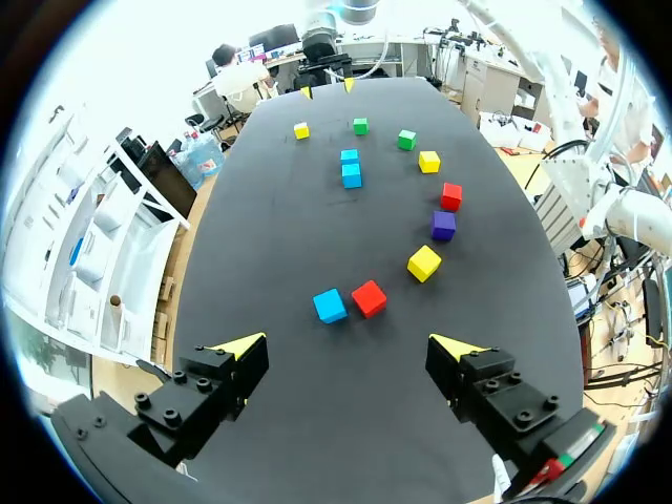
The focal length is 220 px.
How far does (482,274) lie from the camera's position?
0.27 m

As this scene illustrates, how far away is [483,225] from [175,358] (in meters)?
0.56

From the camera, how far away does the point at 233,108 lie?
1818 millimetres

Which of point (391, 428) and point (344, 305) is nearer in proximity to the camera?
point (391, 428)

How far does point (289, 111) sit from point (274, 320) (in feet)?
2.10

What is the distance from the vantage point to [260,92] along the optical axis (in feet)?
5.10

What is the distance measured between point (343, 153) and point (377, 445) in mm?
460

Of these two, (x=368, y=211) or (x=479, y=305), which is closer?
(x=479, y=305)

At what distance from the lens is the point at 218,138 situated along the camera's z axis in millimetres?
1948

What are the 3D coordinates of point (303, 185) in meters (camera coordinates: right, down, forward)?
(-0.080, -0.135, 0.397)

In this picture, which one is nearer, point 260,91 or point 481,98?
point 481,98

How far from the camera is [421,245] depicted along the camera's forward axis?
0.31m

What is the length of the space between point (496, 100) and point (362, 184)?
208.6 cm

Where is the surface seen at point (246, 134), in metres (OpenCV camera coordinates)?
(-0.310, -0.379, 0.561)

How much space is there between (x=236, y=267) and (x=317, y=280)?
0.14 m

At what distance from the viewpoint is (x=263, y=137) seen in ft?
1.73

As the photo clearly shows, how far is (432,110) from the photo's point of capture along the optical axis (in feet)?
1.61

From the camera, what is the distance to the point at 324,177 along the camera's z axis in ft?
1.31

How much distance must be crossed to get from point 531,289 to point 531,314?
1.57 inches

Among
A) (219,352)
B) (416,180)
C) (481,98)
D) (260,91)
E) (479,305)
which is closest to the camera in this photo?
(219,352)

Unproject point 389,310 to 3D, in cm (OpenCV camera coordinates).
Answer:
(5.4, 6.7, 27.0)

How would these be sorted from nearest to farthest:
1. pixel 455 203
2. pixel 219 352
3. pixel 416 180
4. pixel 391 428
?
pixel 219 352 < pixel 391 428 < pixel 455 203 < pixel 416 180

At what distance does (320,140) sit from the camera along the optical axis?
46.8cm
